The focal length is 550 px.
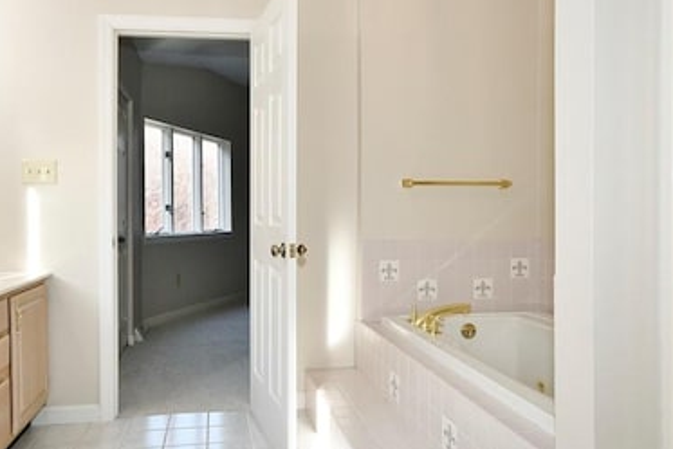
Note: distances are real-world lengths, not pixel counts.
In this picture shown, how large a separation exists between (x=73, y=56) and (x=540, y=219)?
101 inches

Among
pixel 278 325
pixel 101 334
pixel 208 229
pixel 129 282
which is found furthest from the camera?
pixel 208 229

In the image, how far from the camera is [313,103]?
281cm

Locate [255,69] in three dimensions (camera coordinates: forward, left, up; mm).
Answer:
(2657, 404, 764)

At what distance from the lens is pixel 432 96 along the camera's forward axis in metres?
2.91

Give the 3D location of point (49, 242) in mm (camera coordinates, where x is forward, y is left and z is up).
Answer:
(2671, 1437, -89)

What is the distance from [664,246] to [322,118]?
1.95 meters

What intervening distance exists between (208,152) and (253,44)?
11.6 feet

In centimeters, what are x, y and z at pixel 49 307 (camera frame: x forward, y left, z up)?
(269, 144, -41)

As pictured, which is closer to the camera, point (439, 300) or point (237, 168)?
point (439, 300)

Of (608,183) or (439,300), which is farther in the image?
(439,300)

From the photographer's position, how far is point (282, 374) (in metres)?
2.21

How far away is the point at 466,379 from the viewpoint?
1867 millimetres

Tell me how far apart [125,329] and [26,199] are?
1737 mm

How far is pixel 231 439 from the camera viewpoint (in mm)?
2546

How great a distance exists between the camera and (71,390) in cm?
271

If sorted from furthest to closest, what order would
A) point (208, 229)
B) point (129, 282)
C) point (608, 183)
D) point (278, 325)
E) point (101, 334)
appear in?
1. point (208, 229)
2. point (129, 282)
3. point (101, 334)
4. point (278, 325)
5. point (608, 183)

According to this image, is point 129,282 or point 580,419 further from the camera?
point 129,282

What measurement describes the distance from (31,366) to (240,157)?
4304 millimetres

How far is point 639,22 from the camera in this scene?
1.10 m

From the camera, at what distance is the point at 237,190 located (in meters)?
6.50

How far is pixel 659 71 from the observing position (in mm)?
1109

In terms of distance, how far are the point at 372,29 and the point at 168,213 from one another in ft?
10.9
